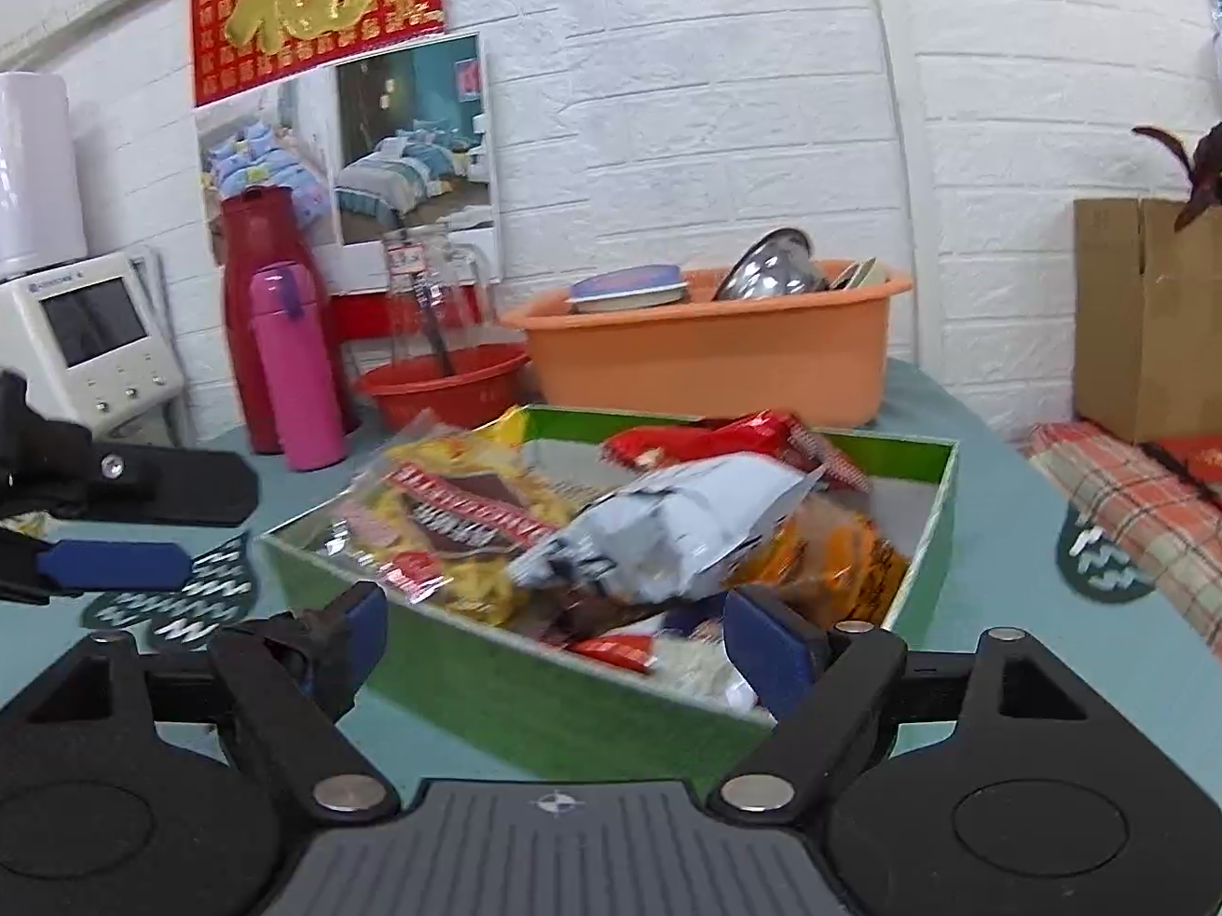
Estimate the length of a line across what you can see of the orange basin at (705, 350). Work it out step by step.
True span ≈ 28.0 cm
Edge pixels: (525, 347), (887, 347)
Apparent span = 887 - 525 = 362 px
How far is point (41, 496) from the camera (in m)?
0.126
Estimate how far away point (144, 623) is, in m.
0.372
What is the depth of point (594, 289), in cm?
59.2
